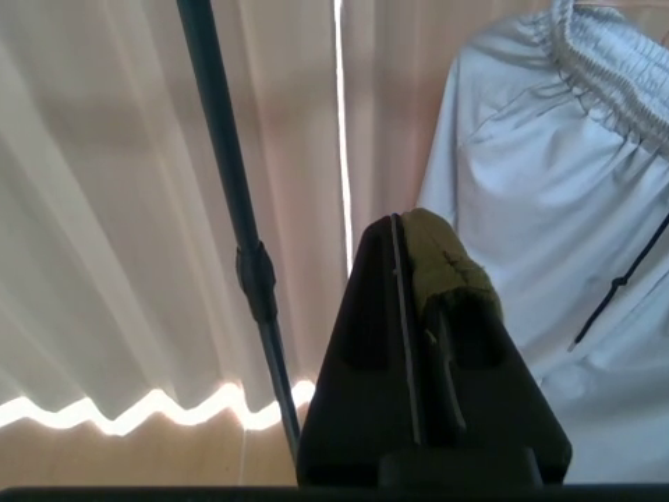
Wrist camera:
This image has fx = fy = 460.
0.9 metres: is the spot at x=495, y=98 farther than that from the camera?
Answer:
Nope
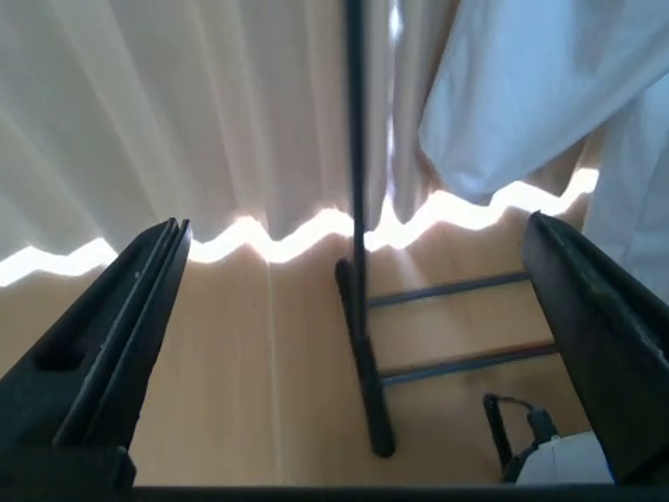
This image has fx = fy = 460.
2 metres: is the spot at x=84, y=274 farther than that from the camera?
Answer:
Nope
